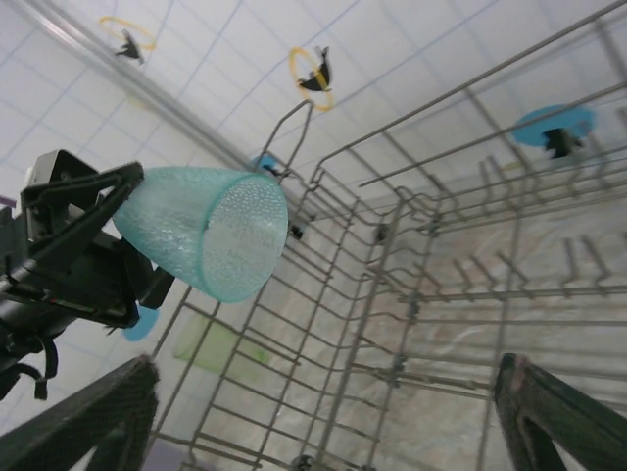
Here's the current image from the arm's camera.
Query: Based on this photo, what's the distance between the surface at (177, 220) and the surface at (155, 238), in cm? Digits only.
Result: 2.2
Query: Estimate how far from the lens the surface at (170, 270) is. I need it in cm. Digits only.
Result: 22.2
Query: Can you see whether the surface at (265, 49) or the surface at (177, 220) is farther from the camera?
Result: surface at (265, 49)
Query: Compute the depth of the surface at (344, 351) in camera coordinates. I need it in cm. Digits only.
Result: 53.6
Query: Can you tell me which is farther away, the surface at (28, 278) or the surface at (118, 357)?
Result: surface at (118, 357)
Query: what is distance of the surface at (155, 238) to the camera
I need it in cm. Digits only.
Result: 21.5
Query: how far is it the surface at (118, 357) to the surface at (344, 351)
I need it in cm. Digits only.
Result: 43.6
